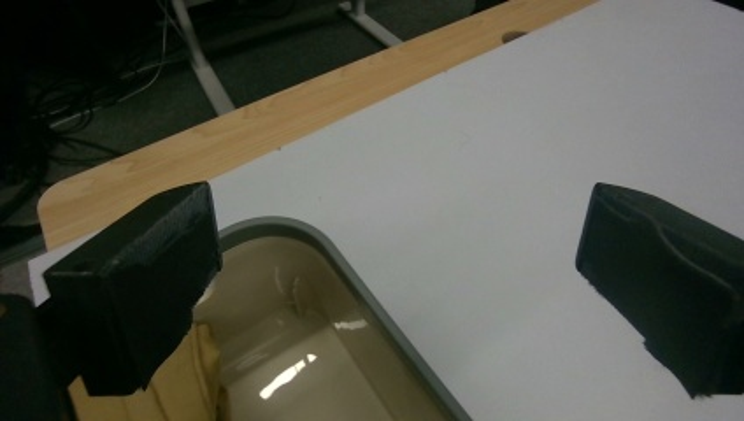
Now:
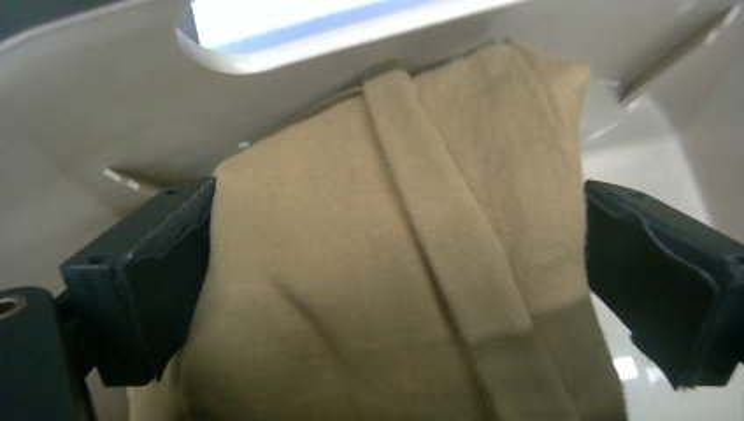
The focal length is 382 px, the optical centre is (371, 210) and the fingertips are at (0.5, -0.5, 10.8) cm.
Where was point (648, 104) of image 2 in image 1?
[313, 312]
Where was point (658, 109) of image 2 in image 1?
[318, 314]
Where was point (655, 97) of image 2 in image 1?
[313, 308]
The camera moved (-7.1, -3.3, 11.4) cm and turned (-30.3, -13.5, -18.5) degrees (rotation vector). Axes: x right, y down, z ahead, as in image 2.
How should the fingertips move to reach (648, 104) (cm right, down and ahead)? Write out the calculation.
Same point in image 1: (313, 312)
Lens distortion: small
Corrected for the turn = (313, 312) rotated by (30.3, 13.5, 18.5) degrees = (408, 99)
Shift in x = 408 - 648 = -240 px
Pixels from centre = 408 - 371 = 37 px
Depth = (focal length × move right - pixels from centre × move ahead) / shift = (382 × (-7.1) - 37 × 11.4) / (-240) = (-2712.2 - 421.8) / (-240) = -3134 / (-240) = 13.1 cm
Right of the camera = (x - centre x) × depth / focal length = (648 - 371) × 13.1 / 382 = 9.5 cm
Down from the camera = (y - centre y) × depth / focal length = (104 - 210) × 13.1 / 382 = -3.6 cm
Offset = (right, down, depth) - fingertips = (9.5, -3.6, 13.1) - (0.5, -0.5, 10.8) = (9.0, -3.1, 2.3) cm
Between the fingers? no
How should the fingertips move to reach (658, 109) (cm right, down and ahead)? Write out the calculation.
Same point in image 1: (318, 314)
Lens distortion: small
Corrected for the turn = (318, 314) rotated by (30.3, 13.5, 18.5) degrees = (412, 102)
Shift in x = 412 - 658 = -246 px
Pixels from centre = 412 - 371 = 41 px
Depth = (focal length × move right - pixels from centre × move ahead) / shift = (382 × (-7.1) - 41 × 11.4) / (-246) = (-2712.2 - 467.4) / (-246) = -3179.6 / (-246) = 12.9 cm
Right of the camera = (x - centre x) × depth / focal length = (658 - 371) × 12.9 / 382 = 9.7 cm
Down from the camera = (y - centre y) × depth / focal length = (109 - 210) × 12.9 / 382 = -3.4 cm
Offset = (right, down, depth) - fingertips = (9.7, -3.4, 12.9) - (0.5, -0.5, 10.8) = (9.2, -2.9, 2.1) cm
Between the fingers? no
